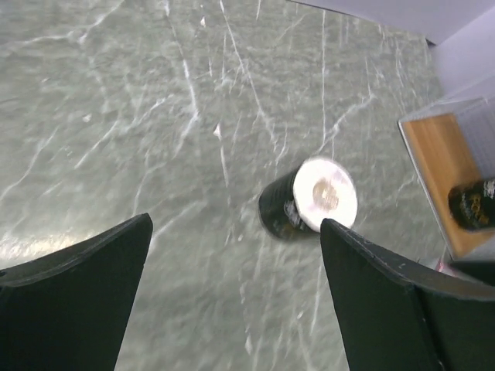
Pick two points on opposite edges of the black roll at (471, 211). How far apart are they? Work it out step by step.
Real span ≈ 9.4 cm
Edge pixels: (471, 182), (471, 230)
Apparent span = 230 - 182 = 48 px
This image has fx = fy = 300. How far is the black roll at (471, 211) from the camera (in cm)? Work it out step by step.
Depth = focal length × real span / apparent span = 300 × 9.4 / 48 = 58.8 cm
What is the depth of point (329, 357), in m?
0.438
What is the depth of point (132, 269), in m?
0.128
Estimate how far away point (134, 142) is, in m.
0.403
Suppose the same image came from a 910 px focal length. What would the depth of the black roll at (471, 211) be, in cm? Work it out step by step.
Depth = focal length × real span / apparent span = 910 × 9.4 / 48 = 178.2 cm
